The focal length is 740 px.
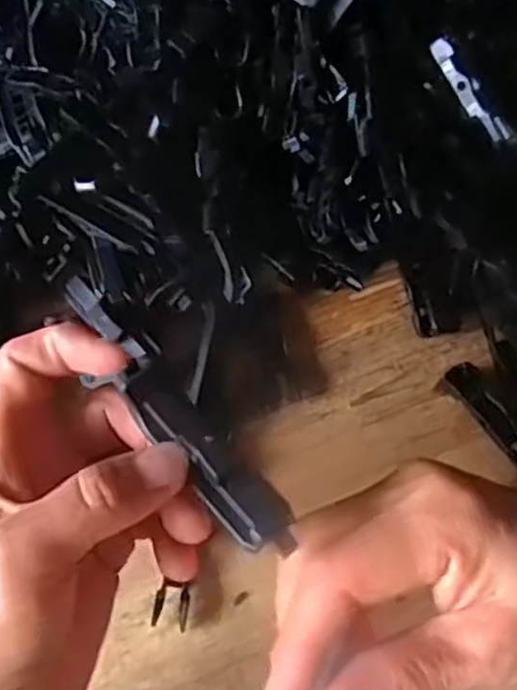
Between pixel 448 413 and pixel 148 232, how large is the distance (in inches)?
6.07

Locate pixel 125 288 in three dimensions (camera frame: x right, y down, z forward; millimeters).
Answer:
(-61, -26, 333)

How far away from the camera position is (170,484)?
217 mm

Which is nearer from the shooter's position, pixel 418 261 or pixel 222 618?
pixel 222 618

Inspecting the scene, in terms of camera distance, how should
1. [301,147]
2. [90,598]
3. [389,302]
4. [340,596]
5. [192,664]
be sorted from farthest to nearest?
[389,302] → [301,147] → [192,664] → [90,598] → [340,596]

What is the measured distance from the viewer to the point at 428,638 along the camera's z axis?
0.699 ft

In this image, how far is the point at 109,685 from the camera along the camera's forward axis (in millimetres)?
294

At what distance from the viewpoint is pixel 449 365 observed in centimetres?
34.6

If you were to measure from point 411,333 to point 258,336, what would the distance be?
0.237 ft

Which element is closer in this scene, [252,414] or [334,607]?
[334,607]

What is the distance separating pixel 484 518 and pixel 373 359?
0.481 ft

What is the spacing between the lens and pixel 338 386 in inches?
13.58

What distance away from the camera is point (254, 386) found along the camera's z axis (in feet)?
1.105

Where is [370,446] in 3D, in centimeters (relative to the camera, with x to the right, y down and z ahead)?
(4.7, 4.2, 32.1)

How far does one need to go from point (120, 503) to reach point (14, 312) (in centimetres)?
16.8

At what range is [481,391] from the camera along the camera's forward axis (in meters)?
0.341

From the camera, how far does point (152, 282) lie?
336mm

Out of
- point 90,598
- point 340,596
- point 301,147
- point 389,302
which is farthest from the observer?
point 389,302

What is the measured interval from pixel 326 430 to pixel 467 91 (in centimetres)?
16.6

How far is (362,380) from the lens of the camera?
13.65 inches

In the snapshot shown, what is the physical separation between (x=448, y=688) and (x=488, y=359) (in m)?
0.172

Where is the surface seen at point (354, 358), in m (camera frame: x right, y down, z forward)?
(0.045, 0.006, 0.351)
